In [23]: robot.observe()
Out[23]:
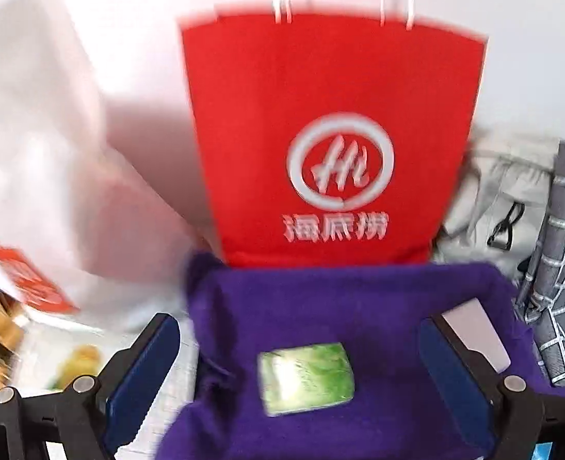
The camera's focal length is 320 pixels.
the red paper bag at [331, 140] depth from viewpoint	0.235 metres
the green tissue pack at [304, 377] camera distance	0.251 metres
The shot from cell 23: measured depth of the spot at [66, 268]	0.202 metres
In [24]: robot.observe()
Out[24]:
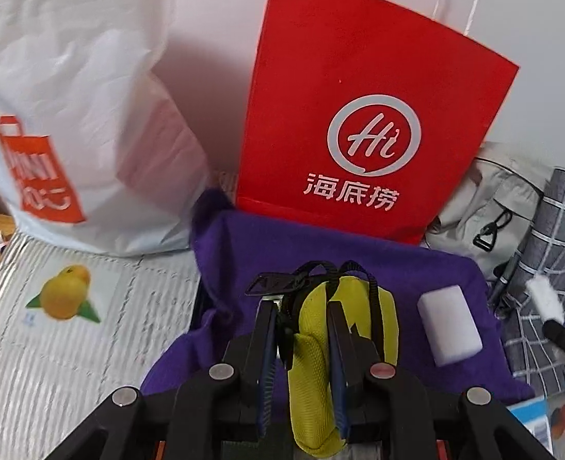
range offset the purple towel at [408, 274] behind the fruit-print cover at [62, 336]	0.123 metres
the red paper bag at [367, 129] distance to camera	0.259 metres
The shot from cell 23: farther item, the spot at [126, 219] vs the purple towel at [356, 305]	the purple towel at [356, 305]
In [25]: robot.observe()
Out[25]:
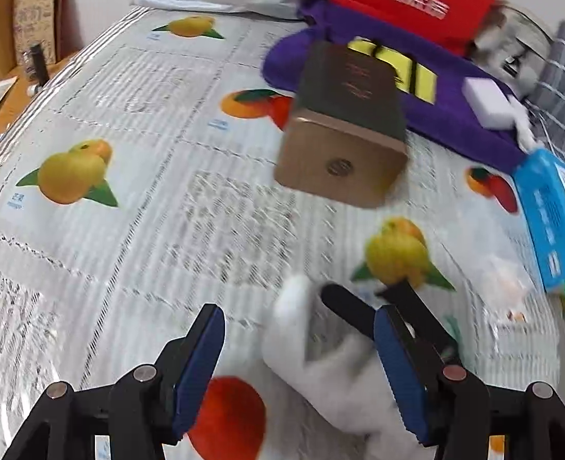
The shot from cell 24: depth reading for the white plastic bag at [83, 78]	0.148 metres
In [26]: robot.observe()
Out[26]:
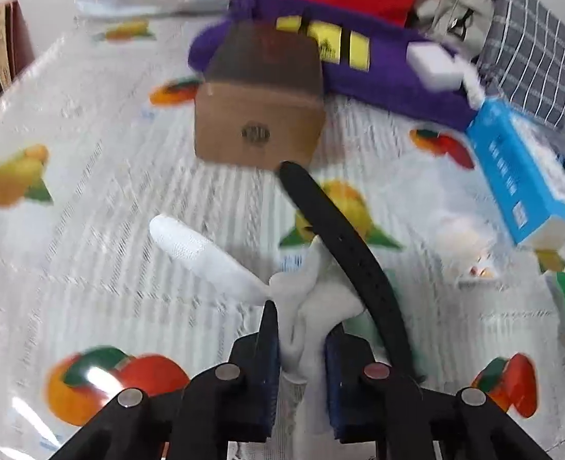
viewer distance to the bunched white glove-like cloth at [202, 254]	0.128 metres
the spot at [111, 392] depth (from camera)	0.127 metres
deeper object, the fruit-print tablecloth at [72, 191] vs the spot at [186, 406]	the fruit-print tablecloth at [72, 191]
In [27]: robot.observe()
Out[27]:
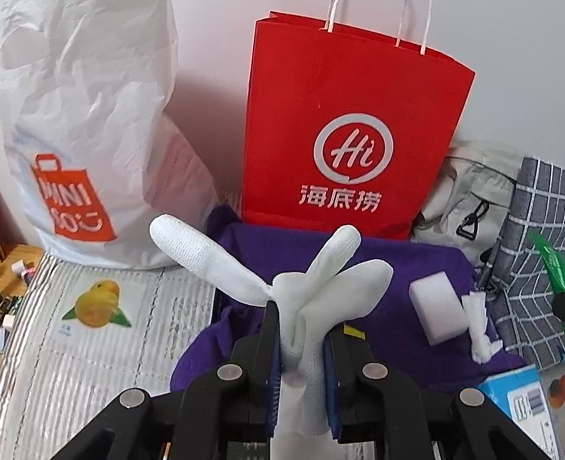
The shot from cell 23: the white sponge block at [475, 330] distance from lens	0.254 metres
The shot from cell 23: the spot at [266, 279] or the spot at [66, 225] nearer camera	the spot at [66, 225]
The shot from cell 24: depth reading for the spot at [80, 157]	0.180 metres
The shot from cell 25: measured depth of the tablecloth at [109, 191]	0.193 metres
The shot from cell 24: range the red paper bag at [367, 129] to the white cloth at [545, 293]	0.218 metres
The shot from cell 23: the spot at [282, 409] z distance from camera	0.237 metres
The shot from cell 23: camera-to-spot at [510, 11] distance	0.240 metres
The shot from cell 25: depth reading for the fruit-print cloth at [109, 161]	0.206 metres
